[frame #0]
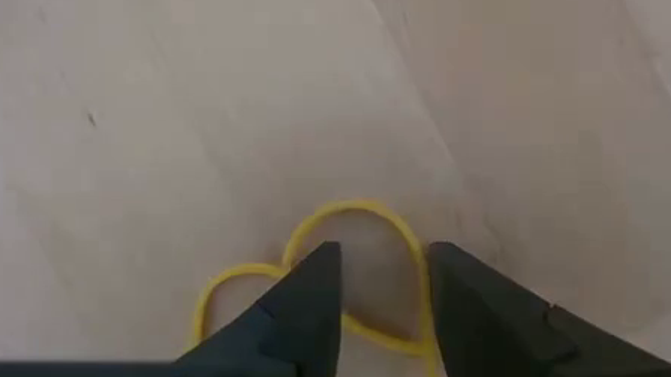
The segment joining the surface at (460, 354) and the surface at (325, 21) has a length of 7.0 cm.
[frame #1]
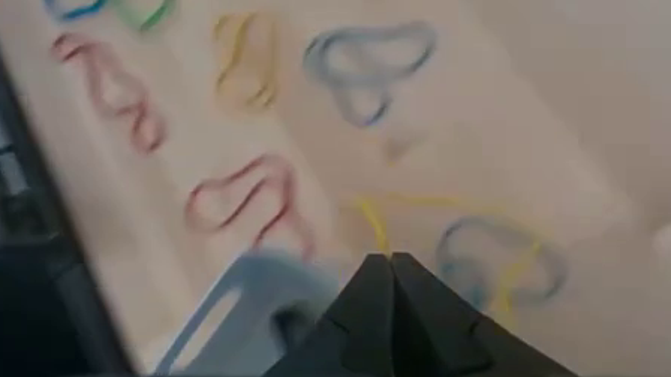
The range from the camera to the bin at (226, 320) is 27.8 cm.
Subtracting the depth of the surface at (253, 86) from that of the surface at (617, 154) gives -7.9 cm.
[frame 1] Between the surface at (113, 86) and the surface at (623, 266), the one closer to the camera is the surface at (623, 266).
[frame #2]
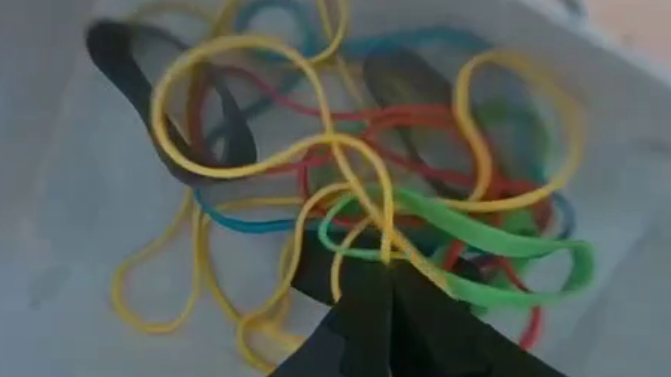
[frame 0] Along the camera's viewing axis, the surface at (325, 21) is 10.1 cm out.
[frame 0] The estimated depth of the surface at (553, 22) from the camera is 9.9 cm.
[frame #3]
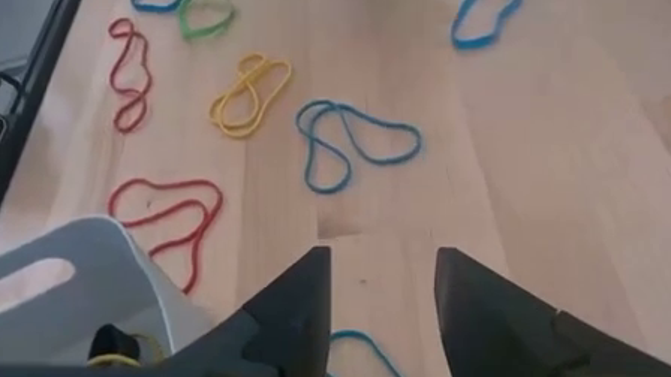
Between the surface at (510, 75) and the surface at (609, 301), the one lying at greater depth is the surface at (510, 75).
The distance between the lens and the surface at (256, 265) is 26.9 cm.
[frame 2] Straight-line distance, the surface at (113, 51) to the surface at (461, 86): 9.8 cm.
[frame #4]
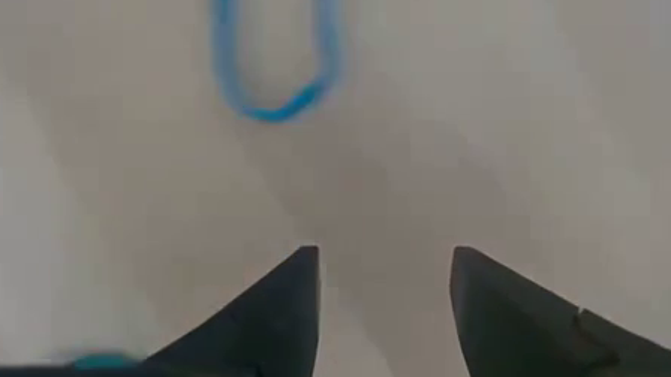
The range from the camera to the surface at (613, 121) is 13.6 cm.
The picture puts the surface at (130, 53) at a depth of 13.4 cm.
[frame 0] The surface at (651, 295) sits 10.1 cm from the camera.
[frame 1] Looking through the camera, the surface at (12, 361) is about 38.3 cm away.
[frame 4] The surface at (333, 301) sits 14.1 cm from the camera.
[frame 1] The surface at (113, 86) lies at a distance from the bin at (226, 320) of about 22.3 cm.
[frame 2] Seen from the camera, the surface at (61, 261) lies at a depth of 15.7 cm.
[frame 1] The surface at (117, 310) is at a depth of 36.2 cm.
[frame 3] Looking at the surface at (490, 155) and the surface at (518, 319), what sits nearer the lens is the surface at (518, 319).
